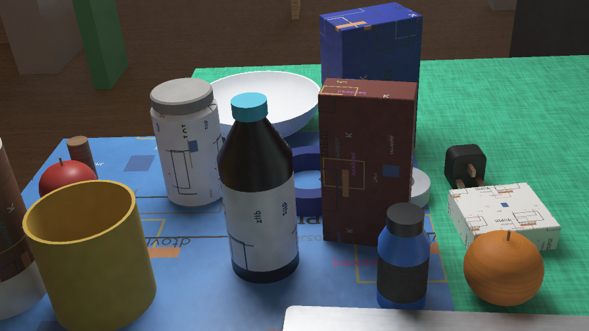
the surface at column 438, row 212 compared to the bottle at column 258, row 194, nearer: the bottle at column 258, row 194
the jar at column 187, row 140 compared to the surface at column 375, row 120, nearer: the surface at column 375, row 120
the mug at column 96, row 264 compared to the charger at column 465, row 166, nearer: the mug
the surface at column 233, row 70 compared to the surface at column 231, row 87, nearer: the surface at column 231, row 87
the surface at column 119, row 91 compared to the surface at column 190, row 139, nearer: the surface at column 190, row 139
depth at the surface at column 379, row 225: 0.566 m
